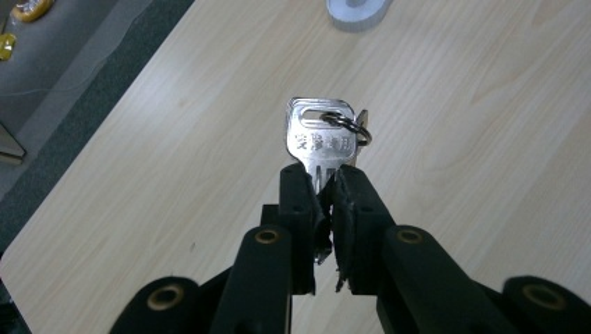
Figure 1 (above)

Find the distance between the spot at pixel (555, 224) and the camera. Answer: ~0.224m
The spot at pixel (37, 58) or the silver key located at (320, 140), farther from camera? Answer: The spot at pixel (37, 58)
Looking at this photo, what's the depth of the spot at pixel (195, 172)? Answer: ~0.316m
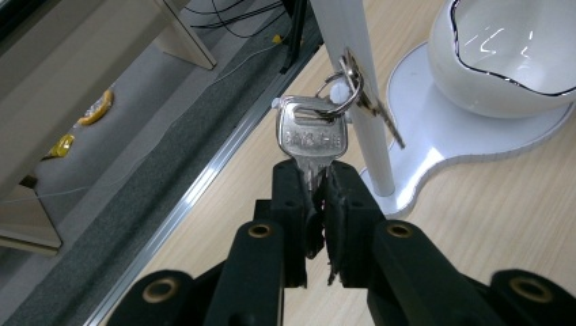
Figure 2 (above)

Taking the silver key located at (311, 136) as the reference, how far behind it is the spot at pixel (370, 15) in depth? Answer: ~0.326m
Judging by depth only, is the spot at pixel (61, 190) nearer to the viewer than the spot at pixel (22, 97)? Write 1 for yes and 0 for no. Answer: 0
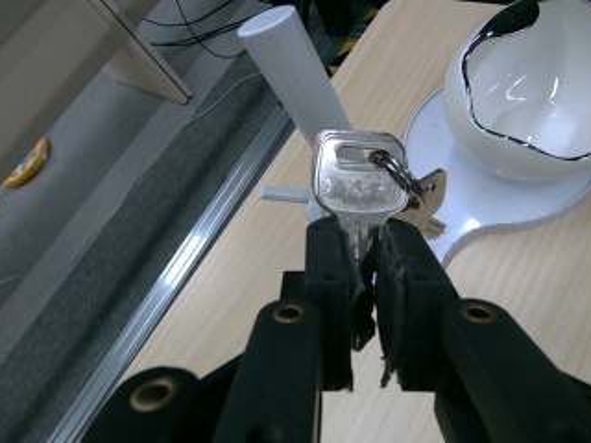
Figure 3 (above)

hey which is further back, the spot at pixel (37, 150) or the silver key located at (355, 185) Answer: The spot at pixel (37, 150)
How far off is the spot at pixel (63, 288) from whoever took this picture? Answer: ~1.575m
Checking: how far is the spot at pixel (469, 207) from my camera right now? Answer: ~0.339m
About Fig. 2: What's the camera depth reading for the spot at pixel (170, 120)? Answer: ~1.687m
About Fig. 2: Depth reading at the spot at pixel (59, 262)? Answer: ~1.443m
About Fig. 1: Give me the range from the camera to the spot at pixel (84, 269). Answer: ~0.323m
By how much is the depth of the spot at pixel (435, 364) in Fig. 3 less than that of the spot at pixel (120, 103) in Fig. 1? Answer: 0.296m
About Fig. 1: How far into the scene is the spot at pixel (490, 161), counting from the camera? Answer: ~0.246m
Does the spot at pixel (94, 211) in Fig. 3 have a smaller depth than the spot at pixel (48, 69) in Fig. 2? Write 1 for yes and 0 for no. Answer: 0
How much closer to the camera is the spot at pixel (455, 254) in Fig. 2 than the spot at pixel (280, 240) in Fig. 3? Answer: 0.154m
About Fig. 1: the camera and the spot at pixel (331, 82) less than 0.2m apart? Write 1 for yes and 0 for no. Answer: 0
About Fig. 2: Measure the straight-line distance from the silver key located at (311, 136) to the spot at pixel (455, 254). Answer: ~0.221m
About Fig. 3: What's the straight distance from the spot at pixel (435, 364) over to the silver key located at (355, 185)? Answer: ~0.058m
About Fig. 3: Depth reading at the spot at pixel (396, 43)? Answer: ~0.475m
